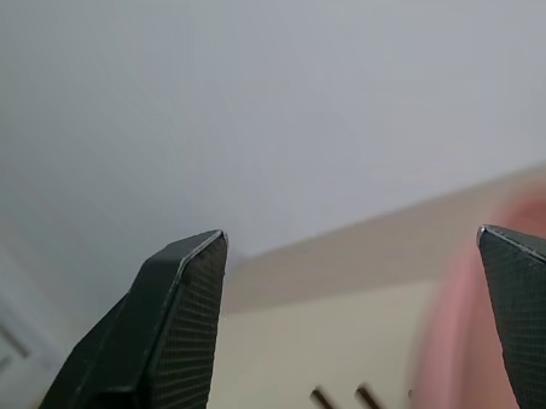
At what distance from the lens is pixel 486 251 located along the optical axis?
0.097 metres

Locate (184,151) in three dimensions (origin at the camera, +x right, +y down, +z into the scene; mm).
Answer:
(-162, -98, 898)

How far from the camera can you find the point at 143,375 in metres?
0.060

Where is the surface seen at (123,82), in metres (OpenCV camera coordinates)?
(-0.267, -0.220, 0.885)

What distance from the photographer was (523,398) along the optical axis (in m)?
0.079

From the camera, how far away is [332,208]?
0.813 metres

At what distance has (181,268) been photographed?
0.076 m

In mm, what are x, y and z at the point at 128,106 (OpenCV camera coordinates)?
(-265, -181, 907)

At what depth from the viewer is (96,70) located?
0.901 m

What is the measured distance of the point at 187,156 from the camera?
35.44 inches

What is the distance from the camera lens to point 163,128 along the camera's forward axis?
2.935 ft

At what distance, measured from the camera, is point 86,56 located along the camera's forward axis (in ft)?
2.935
